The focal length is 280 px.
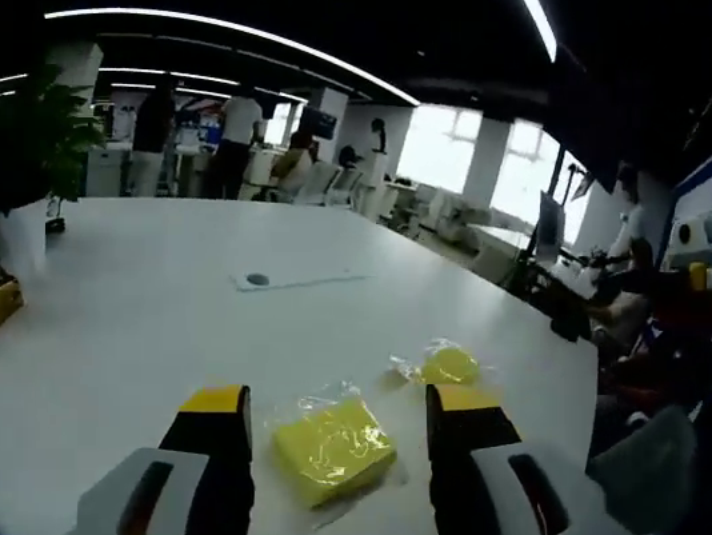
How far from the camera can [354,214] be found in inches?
49.65

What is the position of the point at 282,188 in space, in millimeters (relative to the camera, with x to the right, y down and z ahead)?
(-645, -688, 2350)

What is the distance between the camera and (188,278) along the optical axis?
0.417 metres

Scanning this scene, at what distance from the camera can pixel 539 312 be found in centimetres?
71.4

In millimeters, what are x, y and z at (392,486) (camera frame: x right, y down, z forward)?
(37, 199, 199)

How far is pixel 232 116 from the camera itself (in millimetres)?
2222

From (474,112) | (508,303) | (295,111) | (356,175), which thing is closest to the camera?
(508,303)

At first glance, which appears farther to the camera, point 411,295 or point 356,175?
point 356,175

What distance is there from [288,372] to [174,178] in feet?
10.195

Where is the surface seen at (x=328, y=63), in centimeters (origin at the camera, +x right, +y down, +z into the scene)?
(-48.7, -406.6, 456.2)

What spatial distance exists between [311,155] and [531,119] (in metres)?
4.219

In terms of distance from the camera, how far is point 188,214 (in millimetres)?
700

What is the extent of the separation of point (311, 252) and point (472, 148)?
204.57 inches

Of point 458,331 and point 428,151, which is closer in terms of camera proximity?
point 458,331

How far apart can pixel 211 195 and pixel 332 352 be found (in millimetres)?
2764

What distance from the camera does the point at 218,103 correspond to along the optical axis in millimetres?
4929

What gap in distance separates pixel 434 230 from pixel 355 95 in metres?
4.093

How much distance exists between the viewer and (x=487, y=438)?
2.60 inches

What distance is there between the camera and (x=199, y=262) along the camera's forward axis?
47.4 centimetres

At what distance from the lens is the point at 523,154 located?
410.6 centimetres

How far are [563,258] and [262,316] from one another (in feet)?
6.280

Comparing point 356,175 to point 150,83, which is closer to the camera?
point 356,175

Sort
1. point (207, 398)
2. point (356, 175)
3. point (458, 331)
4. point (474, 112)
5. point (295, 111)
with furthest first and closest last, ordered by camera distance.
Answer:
1. point (295, 111)
2. point (474, 112)
3. point (356, 175)
4. point (458, 331)
5. point (207, 398)
